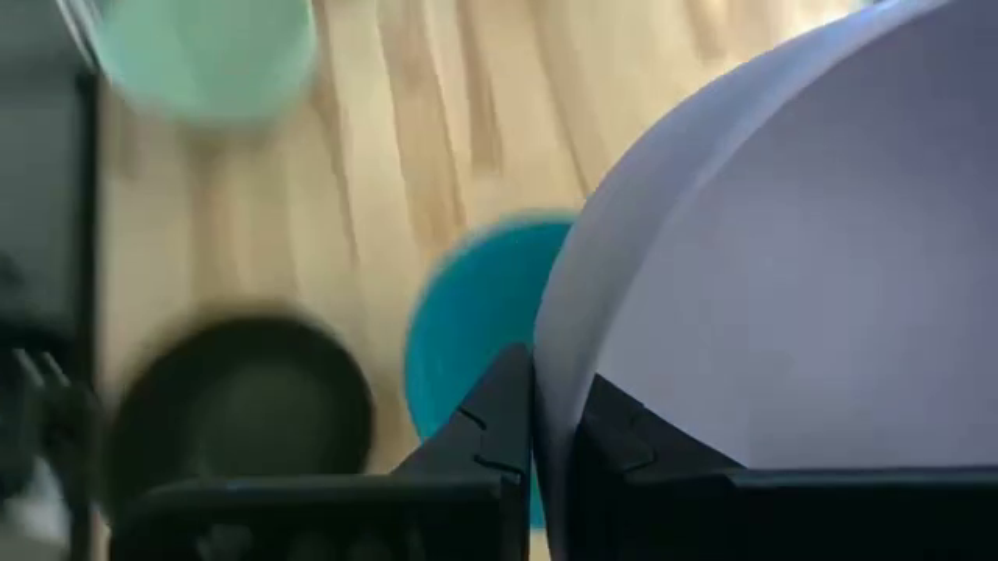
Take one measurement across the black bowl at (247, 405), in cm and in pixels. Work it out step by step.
Real span ≈ 14.2 cm
Opposite edges: (107, 433), (366, 381)
Apparent span = √((366 - 107)² + (433 - 381)²) = 264 px
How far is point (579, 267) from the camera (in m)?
0.093
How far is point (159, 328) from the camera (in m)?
0.364
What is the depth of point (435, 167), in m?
0.415
